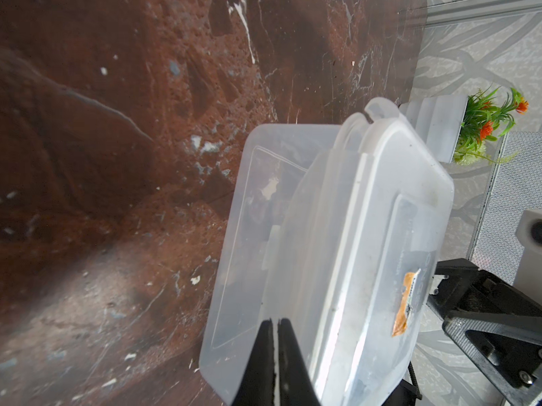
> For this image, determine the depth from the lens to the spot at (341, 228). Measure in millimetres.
Approximately 88 millimetres
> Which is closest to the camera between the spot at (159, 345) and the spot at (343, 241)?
The spot at (343, 241)
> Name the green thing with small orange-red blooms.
A small potted plant, possibly artificial.
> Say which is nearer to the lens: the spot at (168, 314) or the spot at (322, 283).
The spot at (322, 283)
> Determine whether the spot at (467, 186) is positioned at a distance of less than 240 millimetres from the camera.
Nope
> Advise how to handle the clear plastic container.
Grip it gently by its sides.
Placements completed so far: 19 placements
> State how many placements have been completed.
19 placements
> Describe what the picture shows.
A translucent plastic container with a lid sits on a glossy reddish-brown marbled surface, with a small flowering plant in a white pot and black mechanical gripper parts nearby.
